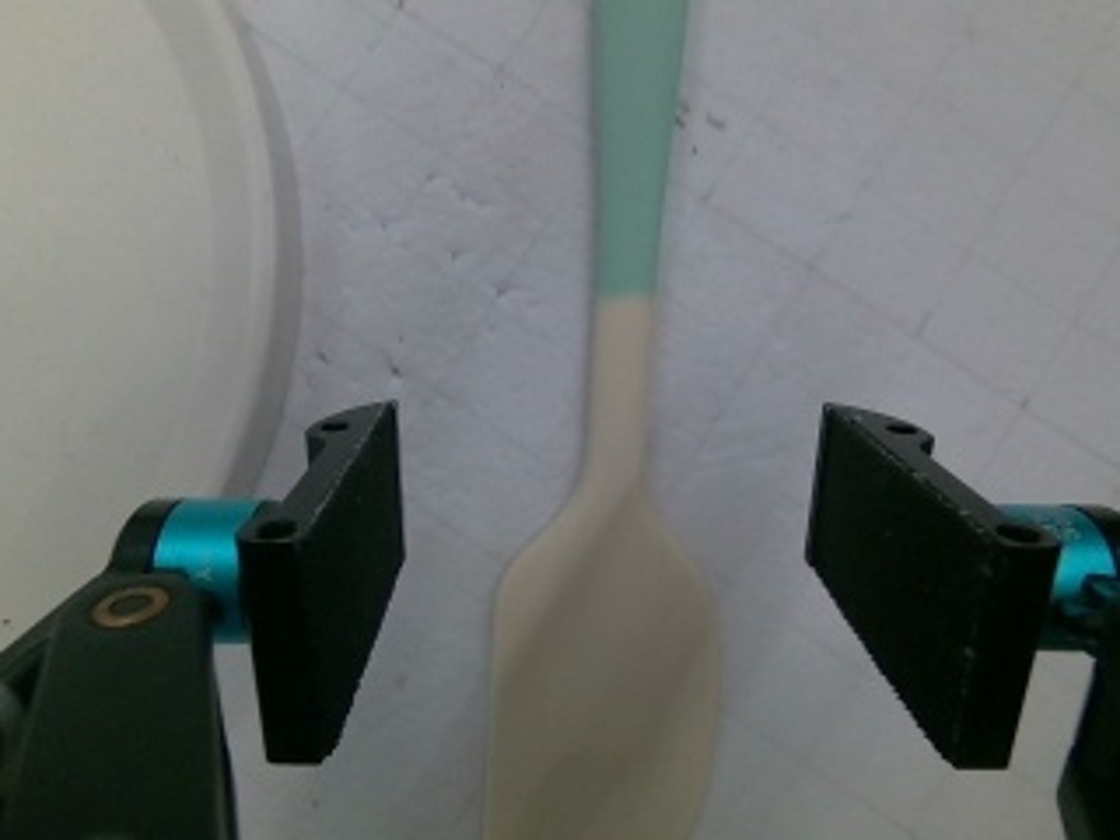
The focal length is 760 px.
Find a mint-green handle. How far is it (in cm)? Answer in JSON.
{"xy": [656, 36], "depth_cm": 14.6}
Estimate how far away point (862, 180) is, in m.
0.145
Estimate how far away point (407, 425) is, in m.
0.144
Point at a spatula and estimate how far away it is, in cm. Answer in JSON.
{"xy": [603, 617], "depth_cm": 14.0}
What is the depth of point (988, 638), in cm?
7.0
